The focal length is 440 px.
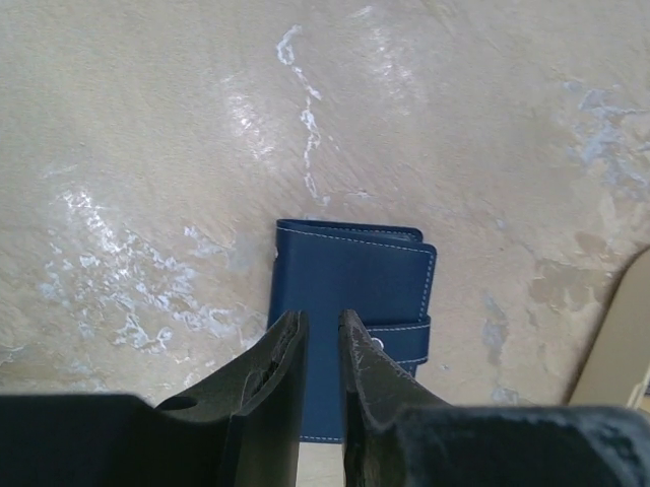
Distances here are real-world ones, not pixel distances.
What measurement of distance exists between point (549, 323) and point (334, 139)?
0.154m

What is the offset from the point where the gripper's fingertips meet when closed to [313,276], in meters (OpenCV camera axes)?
(-0.004, -0.011, 0.057)

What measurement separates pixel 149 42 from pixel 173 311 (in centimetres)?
12.4

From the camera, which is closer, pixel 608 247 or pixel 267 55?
pixel 267 55

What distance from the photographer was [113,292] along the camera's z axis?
0.209 m

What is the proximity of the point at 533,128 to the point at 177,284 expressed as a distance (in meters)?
0.195

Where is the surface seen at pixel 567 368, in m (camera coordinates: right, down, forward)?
(0.137, 0.071, 0.238)

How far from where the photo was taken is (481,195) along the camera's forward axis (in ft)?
0.727

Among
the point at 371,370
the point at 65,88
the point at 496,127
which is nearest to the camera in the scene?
the point at 371,370

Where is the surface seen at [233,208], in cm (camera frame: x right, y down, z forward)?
(-4.3, -1.7, 21.0)

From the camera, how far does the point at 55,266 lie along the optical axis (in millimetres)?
205

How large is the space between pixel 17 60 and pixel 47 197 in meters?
0.059

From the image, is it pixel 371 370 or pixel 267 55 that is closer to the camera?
pixel 371 370

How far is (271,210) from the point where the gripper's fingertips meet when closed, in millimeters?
80

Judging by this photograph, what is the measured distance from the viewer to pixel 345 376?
90 mm

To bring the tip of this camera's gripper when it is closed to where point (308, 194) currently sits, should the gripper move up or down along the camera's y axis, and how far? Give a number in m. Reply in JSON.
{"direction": "up", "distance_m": 0.050}

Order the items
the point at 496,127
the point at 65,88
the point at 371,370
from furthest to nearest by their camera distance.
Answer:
the point at 496,127
the point at 65,88
the point at 371,370

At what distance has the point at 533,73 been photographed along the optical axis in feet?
0.713

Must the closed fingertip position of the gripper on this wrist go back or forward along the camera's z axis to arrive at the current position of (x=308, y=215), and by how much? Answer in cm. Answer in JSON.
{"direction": "forward", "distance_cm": 6.6}

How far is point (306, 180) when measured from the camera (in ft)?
0.695

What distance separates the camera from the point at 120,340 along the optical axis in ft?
0.694

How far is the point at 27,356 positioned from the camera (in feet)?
0.683

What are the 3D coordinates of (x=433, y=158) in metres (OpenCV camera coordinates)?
(0.054, -0.042, 0.217)

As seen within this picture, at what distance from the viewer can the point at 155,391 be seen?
0.709 ft

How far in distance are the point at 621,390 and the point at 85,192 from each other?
27.1 cm

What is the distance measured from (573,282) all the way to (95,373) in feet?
0.822

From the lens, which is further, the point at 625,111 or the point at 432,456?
the point at 625,111
